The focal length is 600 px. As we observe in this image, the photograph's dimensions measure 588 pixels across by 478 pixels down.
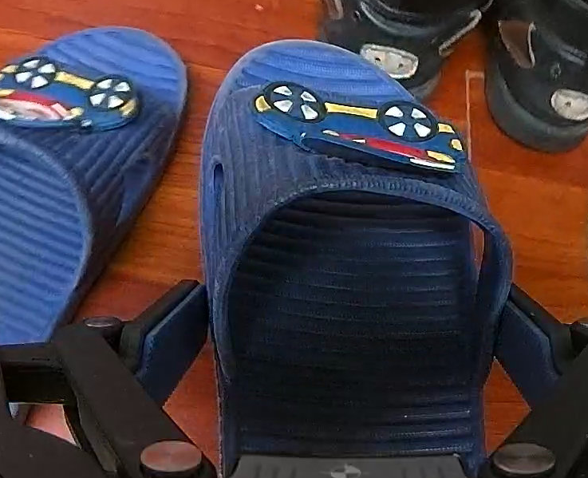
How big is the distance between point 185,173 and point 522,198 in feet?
0.50

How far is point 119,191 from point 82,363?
11.6 cm

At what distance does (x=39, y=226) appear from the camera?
0.21 meters

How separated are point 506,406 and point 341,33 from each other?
16.6 centimetres

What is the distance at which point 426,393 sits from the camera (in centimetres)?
13.9

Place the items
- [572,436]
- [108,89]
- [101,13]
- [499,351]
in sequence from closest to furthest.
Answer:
[572,436] < [499,351] < [108,89] < [101,13]

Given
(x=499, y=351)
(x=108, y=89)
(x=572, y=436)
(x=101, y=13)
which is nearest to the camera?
(x=572, y=436)

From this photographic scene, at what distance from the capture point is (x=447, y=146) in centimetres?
12.7

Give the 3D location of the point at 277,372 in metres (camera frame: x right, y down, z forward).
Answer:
(-0.004, 0.032, 0.142)

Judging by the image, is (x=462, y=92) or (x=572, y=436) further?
(x=462, y=92)

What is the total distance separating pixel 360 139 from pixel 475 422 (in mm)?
74

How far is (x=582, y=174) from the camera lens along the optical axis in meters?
0.28

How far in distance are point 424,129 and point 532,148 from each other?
0.546 feet

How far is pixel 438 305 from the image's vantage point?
0.14 m

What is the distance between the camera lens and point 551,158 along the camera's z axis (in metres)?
0.28

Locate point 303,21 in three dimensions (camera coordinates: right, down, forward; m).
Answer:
(0.004, -0.107, 0.283)

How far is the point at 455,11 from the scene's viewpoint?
0.719 feet

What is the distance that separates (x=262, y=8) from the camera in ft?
0.93

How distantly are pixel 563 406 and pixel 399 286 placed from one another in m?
0.07

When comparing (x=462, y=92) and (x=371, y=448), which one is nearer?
(x=371, y=448)

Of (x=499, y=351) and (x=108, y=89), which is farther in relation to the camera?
(x=108, y=89)

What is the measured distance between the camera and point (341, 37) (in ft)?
0.78

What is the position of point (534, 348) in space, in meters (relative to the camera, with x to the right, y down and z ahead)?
(0.048, 0.023, 0.113)
